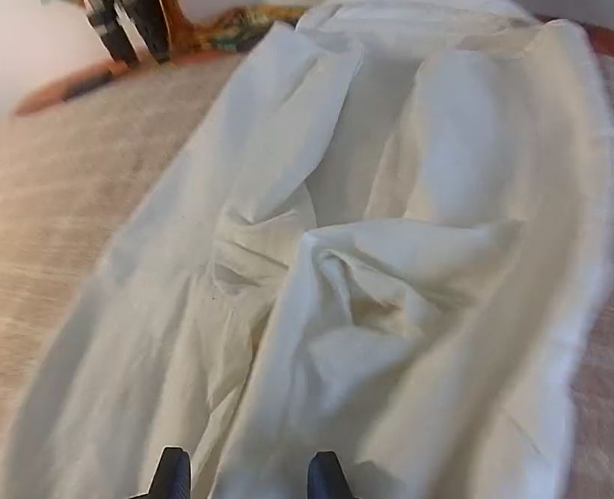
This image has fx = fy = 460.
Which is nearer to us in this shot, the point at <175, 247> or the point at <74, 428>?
The point at <74, 428> sits closer.
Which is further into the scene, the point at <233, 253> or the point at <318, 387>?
That's the point at <233, 253>.
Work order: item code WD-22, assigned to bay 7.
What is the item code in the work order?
The item code is WD-22.
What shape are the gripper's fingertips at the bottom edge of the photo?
Narrow with blunt tips
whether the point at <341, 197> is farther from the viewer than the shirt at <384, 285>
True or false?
True.
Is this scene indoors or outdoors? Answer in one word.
Indoors
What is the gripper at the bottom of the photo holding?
The gripper isn't holding anything, as its fingers are apart with nothing gripped between them.
